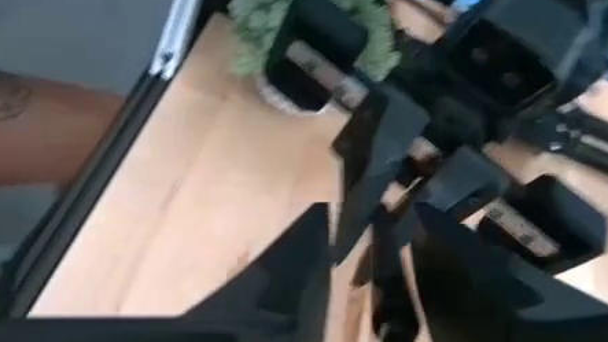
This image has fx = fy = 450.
**Checking: how far is the spot at (224,55) from my camera right now (cm)?**
44.5 cm

**What is the depth value of the spot at (575,271) (cm)?**
43.6 cm

**What is the depth value of the spot at (290,144) (cm)?**
41.8 cm

**Along the viewing direction, how far away is the spot at (530,239) (cm)?**
22.1 cm

**what depth is the spot at (401,127) at
Report lengths in cm.**
19.7 cm

